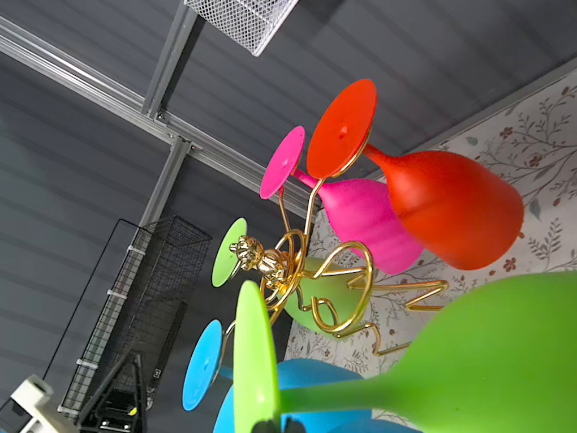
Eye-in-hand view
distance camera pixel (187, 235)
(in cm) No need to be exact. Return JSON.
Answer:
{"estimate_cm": 84}
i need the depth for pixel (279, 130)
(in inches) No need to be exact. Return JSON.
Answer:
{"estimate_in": 32}
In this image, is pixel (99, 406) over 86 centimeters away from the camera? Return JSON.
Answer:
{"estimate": false}
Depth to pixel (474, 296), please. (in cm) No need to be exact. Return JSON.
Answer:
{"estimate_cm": 12}
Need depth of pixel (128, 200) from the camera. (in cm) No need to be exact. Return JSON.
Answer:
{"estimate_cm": 81}
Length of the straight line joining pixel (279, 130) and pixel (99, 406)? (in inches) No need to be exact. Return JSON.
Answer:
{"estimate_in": 23}
